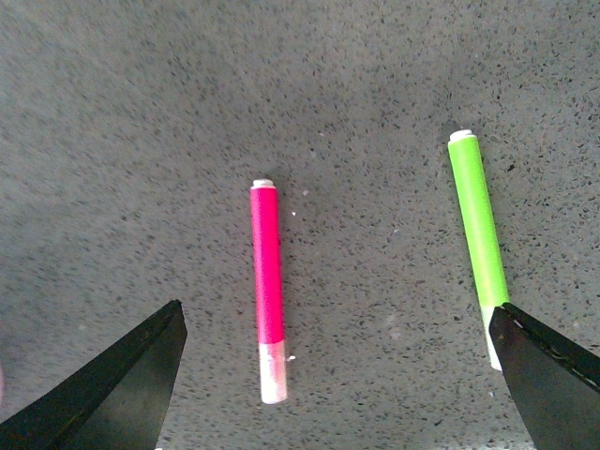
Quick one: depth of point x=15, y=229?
approx. 10.4 inches
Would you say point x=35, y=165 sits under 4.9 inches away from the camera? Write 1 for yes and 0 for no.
0
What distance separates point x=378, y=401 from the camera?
approx. 8.3 inches
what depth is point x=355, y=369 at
approx. 8.5 inches
